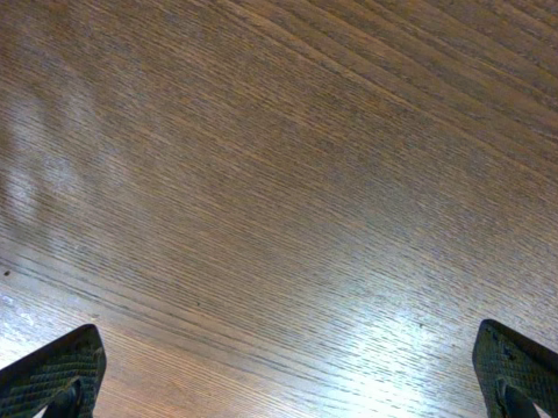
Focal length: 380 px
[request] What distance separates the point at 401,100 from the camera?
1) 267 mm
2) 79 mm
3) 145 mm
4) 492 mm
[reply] 3)
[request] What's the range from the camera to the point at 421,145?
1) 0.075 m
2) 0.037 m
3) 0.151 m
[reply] 3)
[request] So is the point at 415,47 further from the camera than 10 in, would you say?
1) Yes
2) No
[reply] 2)
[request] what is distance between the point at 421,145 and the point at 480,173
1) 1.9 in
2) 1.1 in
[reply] 2)
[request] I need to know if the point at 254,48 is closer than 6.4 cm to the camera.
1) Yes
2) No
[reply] 2)
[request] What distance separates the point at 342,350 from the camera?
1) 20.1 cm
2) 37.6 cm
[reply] 1)
